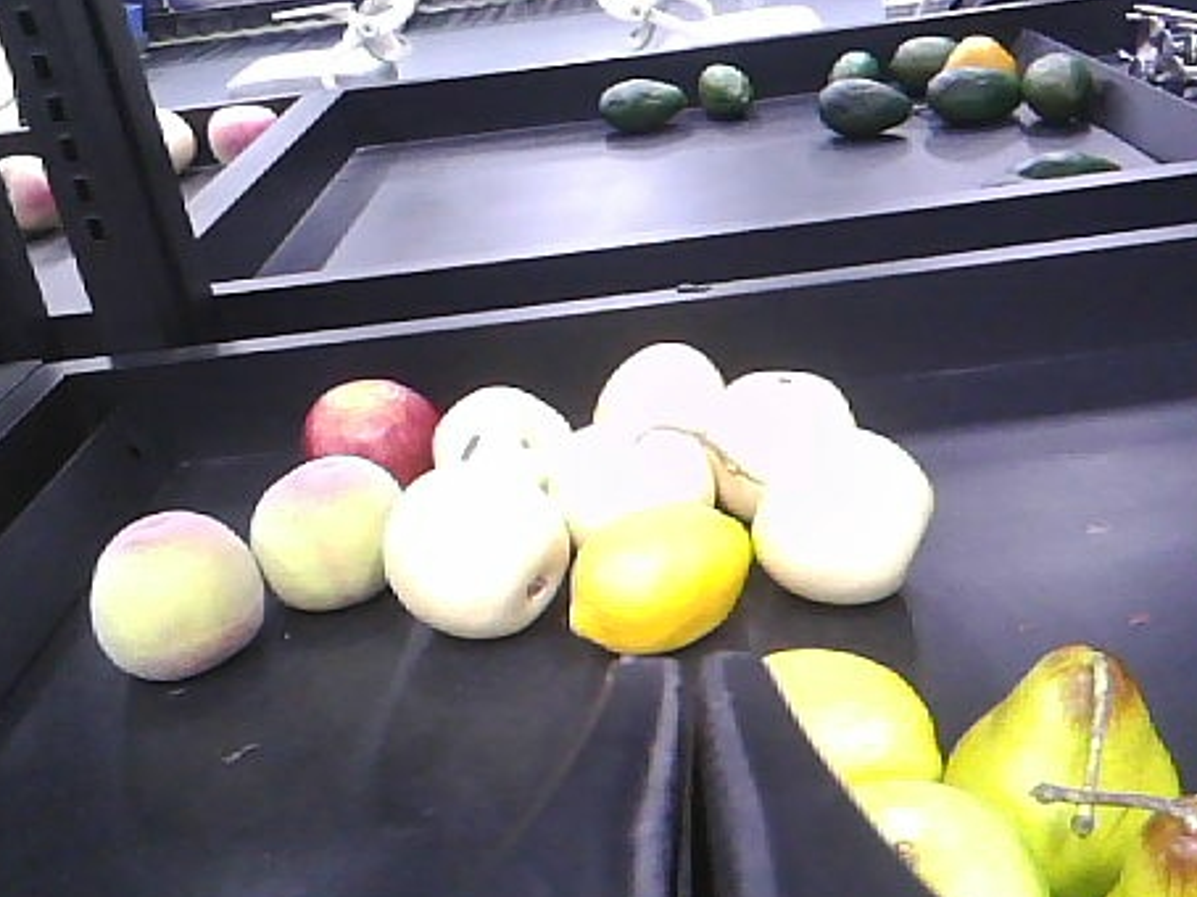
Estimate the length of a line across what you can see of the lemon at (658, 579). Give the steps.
Physical span ~ 8.0 cm
Endpoints: (573, 579), (747, 579)
Span in pixels = 747 - 573 = 174 px
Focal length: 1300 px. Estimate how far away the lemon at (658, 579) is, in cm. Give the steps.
Depth = focal length * physical span / span in pixels = 1300 * 8.0 / 174 = 59.8 cm
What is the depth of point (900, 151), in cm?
130.6
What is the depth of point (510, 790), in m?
0.529
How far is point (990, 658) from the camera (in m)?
0.565
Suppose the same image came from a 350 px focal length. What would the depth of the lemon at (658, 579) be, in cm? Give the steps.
Depth = focal length * physical span / span in pixels = 350 * 8.0 / 174 = 16.1 cm
